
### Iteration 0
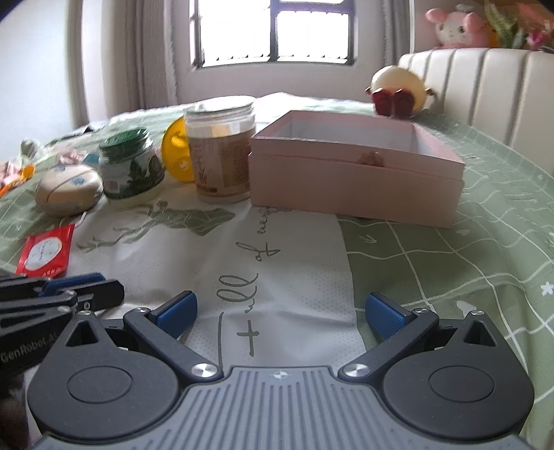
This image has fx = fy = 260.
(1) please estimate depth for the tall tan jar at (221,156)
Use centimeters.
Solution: about 23 cm
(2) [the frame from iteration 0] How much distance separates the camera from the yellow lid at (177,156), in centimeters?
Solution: about 29 cm
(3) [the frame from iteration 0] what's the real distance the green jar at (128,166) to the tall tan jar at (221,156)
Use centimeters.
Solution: about 12 cm

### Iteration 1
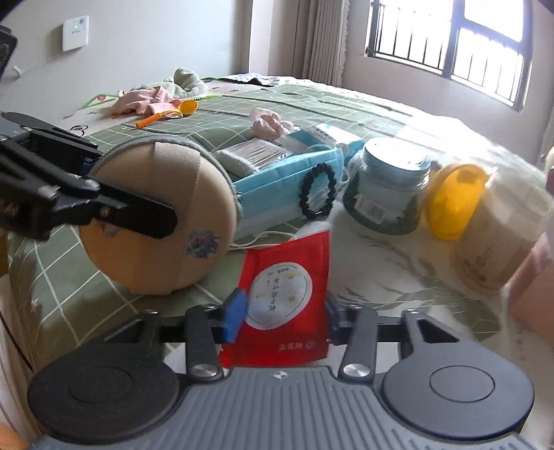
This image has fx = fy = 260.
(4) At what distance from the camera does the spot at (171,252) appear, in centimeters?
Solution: about 14 cm
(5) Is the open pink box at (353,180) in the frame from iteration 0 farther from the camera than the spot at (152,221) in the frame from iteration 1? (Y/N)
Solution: Y
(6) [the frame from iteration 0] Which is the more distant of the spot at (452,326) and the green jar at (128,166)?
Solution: the green jar at (128,166)
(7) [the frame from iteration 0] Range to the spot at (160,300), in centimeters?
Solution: about 15 cm
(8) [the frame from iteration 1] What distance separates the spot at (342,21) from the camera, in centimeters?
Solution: about 152 cm
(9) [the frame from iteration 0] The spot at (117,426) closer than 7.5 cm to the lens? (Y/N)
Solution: Y
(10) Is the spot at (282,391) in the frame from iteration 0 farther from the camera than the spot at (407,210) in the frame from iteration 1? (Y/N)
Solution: N
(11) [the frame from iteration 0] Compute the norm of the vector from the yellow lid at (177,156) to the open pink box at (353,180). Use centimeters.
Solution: about 21 cm
